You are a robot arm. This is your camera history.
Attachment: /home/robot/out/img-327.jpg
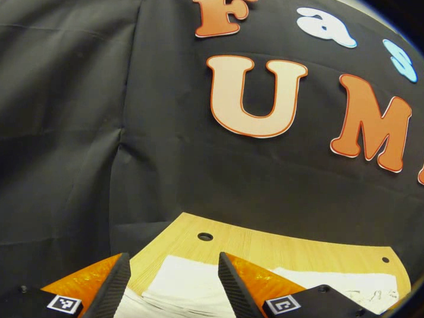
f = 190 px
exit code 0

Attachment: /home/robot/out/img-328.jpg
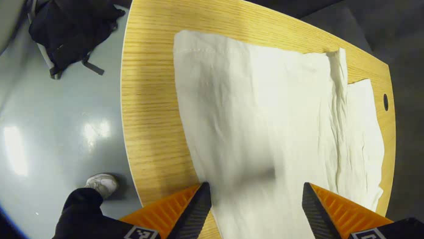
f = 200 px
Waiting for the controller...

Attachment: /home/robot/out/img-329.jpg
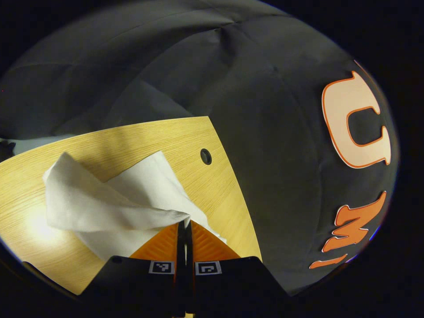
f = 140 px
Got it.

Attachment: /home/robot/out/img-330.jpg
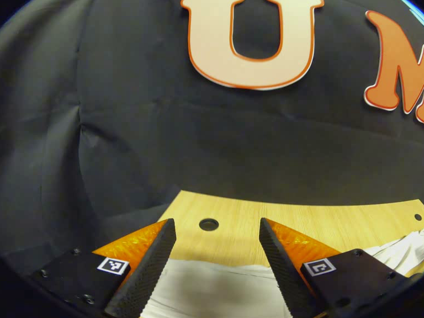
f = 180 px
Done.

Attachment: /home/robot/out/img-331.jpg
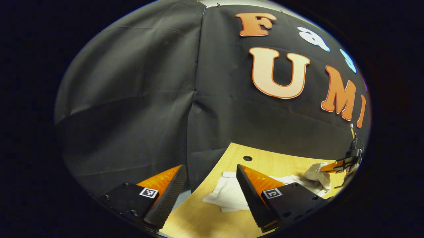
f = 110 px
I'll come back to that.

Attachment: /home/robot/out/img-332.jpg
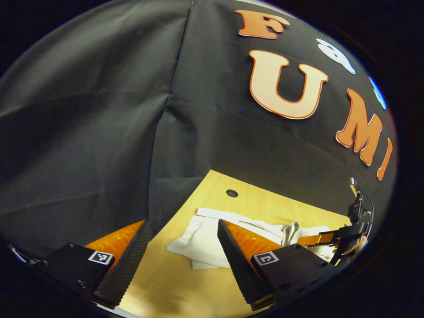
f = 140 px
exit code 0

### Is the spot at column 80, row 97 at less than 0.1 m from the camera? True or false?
False.

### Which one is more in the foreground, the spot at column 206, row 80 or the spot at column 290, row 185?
The spot at column 206, row 80.

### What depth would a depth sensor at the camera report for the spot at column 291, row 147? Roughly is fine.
0.56 m.

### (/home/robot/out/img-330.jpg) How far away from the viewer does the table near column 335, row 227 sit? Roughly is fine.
0.42 m.

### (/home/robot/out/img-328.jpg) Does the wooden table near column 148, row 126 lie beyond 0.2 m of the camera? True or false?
False.

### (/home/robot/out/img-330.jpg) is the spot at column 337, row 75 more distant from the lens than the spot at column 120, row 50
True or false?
False.

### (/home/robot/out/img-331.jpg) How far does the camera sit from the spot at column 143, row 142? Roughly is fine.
0.43 m.

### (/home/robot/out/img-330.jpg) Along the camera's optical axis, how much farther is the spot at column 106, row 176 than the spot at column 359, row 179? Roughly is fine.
0.11 m.

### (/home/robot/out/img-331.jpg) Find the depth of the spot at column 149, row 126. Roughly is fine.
0.44 m.

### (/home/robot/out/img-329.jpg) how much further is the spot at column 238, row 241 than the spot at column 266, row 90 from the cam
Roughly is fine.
0.12 m.

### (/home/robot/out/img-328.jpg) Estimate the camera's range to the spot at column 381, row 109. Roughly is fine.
0.39 m.

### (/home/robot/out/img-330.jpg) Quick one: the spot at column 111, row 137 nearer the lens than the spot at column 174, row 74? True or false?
False.

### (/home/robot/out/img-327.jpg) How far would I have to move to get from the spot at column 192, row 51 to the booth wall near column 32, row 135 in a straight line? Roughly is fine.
0.67 m.

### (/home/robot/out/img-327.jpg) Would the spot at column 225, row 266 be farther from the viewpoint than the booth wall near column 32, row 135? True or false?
False.

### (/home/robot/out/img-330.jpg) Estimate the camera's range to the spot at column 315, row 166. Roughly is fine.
0.42 m.

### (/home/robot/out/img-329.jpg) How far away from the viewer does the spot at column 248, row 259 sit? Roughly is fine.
0.06 m.

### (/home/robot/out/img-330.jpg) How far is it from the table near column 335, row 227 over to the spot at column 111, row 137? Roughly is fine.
0.76 m.

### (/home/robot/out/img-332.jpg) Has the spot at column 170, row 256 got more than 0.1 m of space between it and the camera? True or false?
True.

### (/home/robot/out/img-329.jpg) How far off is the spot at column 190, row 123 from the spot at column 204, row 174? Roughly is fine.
0.21 m.

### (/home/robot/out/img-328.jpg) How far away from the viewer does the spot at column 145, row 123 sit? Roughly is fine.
0.14 m.

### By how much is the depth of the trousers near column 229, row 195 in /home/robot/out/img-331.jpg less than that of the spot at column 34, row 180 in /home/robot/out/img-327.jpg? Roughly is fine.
0.10 m.

